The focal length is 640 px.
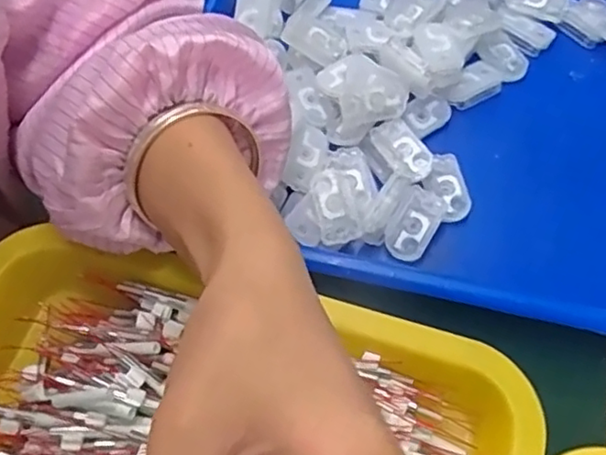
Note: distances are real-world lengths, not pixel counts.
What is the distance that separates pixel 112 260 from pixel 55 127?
0.223 feet

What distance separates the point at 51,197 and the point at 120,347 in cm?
7.1

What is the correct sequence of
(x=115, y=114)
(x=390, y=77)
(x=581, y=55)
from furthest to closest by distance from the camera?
(x=581, y=55), (x=390, y=77), (x=115, y=114)

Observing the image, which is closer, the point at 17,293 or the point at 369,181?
the point at 17,293

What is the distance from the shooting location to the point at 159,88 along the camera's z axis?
0.252 meters

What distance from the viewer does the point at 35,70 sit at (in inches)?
11.14

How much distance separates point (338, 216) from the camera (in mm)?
314

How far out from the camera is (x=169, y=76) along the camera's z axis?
0.818 ft

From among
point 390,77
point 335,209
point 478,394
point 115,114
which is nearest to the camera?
point 115,114

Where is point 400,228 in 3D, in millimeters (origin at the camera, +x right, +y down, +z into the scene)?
(50, 1, 327)

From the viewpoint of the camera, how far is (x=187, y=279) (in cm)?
29.7

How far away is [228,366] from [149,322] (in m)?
0.131

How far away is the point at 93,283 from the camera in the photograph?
1.003 feet

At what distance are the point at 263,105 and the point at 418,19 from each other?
0.135 meters

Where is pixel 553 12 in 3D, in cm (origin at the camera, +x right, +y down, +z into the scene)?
(15.4, -13.2, 39.1)

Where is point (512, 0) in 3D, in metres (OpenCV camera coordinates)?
(0.131, -0.142, 0.397)

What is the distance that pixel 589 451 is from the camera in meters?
0.261

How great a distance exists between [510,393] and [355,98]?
164 mm

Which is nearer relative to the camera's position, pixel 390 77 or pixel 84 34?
pixel 84 34

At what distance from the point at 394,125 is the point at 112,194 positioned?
0.514 feet

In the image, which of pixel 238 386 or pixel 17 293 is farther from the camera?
pixel 17 293

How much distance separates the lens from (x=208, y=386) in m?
0.169

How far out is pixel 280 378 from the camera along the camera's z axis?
6.54 inches
